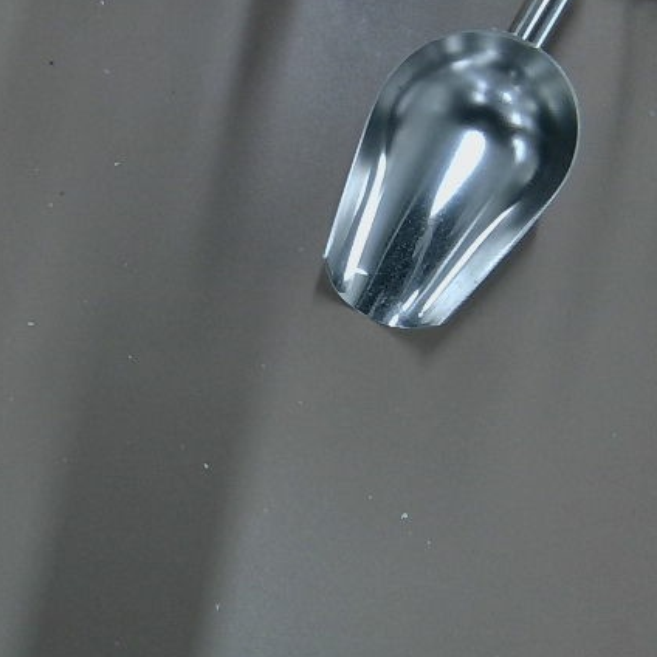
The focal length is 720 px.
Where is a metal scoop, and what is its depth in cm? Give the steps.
Position in the image: (468, 143)
Edge pixels: (387, 80), (575, 149)
Apparent size = sqrt((575 - 387)^2 + (149 - 80)^2) = 200 px
Physical size ≈ 9.3 cm
Distance from the camera = focal length * physical size / apparent size = 720 * 9.3 / 200 = 33.5 cm
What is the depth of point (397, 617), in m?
0.355
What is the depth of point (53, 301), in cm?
37.8
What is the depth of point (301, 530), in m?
0.361
